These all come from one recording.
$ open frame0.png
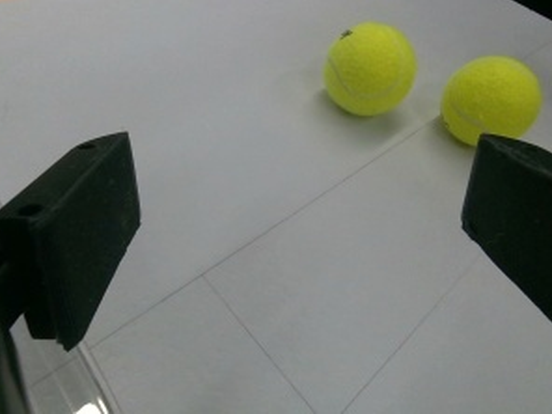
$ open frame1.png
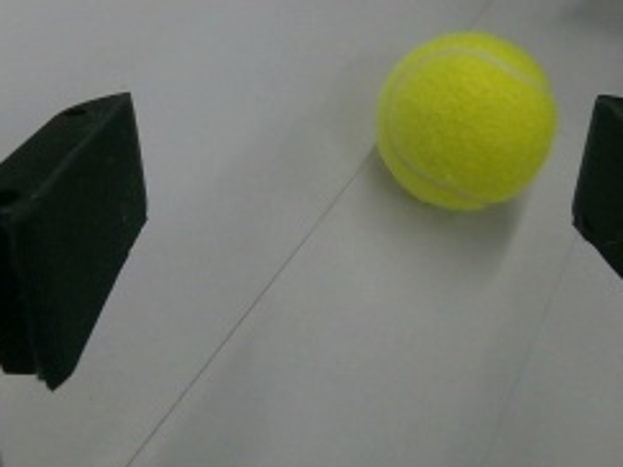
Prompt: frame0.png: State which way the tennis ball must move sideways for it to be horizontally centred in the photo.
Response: Left

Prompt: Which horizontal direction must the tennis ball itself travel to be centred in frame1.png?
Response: Left

